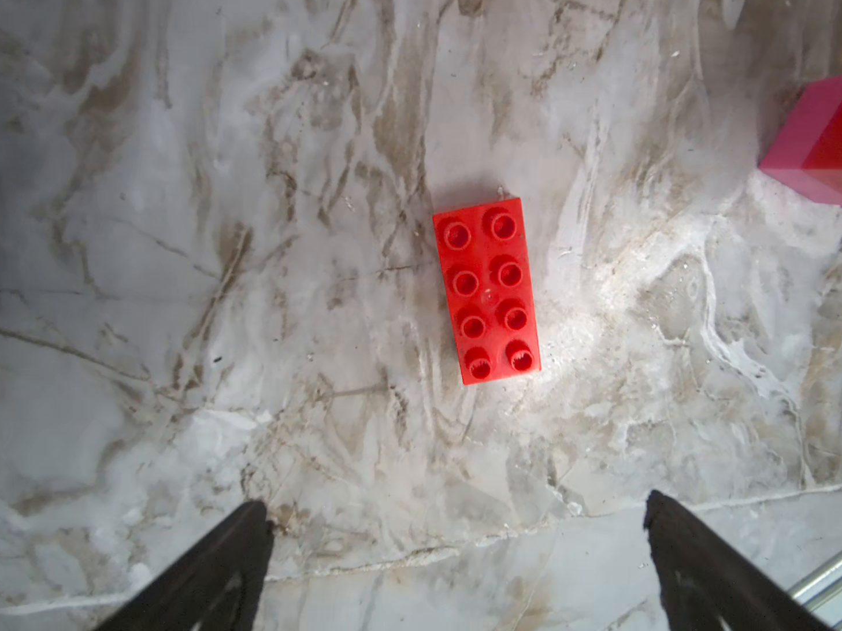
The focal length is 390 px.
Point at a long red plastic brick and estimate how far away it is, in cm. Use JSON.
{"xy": [482, 234], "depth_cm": 13.8}
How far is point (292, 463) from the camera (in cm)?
18.4
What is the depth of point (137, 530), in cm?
19.2
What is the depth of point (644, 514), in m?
0.201
